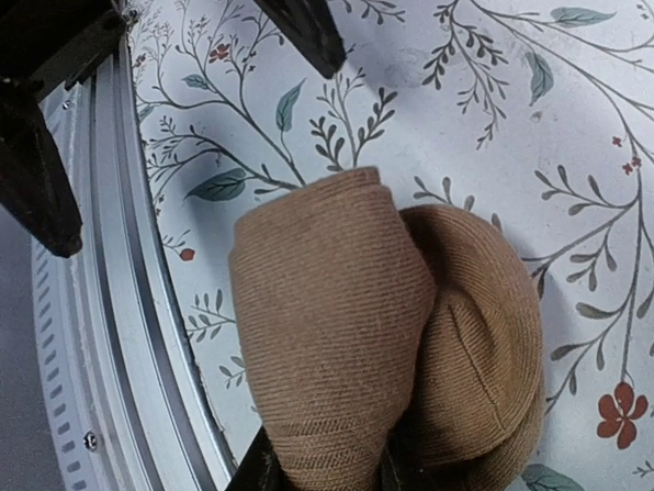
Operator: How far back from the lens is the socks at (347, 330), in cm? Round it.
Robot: 7 centimeters
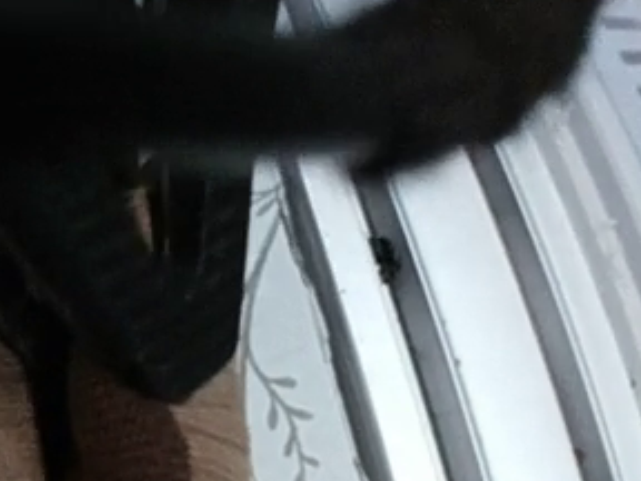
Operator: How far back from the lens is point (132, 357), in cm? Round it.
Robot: 8 centimeters
